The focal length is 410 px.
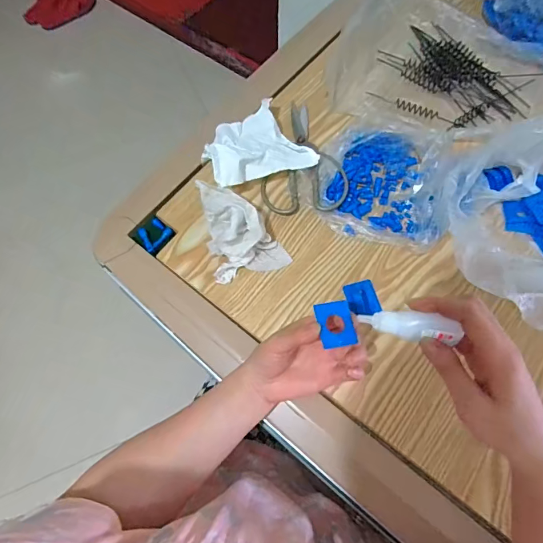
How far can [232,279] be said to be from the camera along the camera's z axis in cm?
49.2

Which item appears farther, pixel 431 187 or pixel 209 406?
pixel 431 187

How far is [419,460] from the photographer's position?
417mm

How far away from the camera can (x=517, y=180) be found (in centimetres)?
50.6

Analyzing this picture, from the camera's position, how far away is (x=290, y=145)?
21.30 inches

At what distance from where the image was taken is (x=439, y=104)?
585mm

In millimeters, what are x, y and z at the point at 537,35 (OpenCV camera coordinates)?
(376, -334, 581)

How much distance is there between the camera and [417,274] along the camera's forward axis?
49.2cm

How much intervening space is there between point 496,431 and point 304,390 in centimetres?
18.6

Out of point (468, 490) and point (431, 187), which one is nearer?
point (468, 490)

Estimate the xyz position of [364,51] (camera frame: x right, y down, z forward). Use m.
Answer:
(0.141, -0.335, 0.626)

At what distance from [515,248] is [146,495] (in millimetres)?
480

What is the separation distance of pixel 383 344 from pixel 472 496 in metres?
0.17

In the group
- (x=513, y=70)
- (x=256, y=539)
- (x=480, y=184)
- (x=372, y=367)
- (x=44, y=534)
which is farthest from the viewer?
(x=513, y=70)

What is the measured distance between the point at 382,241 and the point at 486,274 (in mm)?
120

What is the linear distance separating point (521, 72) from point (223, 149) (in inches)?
17.64

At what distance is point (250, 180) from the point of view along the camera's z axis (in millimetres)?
522

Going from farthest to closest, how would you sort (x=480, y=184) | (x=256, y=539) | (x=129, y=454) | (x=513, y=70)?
(x=513, y=70) > (x=480, y=184) > (x=129, y=454) > (x=256, y=539)

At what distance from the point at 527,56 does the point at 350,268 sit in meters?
0.42

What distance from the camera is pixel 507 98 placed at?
1.918 ft

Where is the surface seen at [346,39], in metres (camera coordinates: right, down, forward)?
(0.115, -0.356, 0.632)

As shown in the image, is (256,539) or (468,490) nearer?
(256,539)

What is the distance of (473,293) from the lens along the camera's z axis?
1.593 feet
